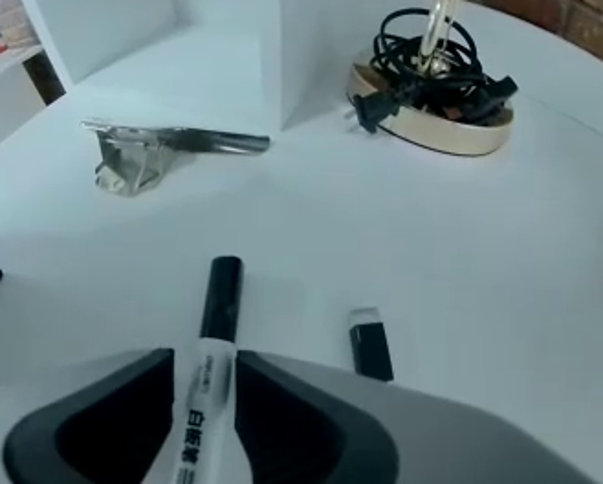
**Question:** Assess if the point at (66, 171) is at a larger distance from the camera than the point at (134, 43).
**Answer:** No.

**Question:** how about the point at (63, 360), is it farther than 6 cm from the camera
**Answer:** Yes.

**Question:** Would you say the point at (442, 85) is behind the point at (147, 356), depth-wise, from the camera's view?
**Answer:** Yes.

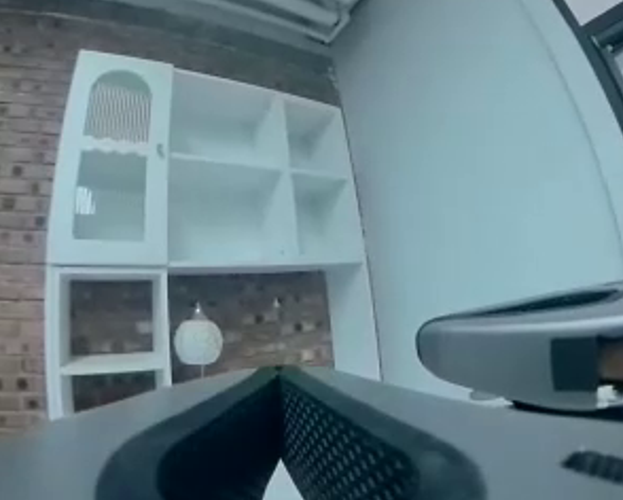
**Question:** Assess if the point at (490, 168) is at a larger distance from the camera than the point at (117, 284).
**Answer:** Yes.

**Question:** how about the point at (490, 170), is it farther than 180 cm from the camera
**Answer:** No.

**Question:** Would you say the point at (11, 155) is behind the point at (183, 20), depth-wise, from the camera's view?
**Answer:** No.

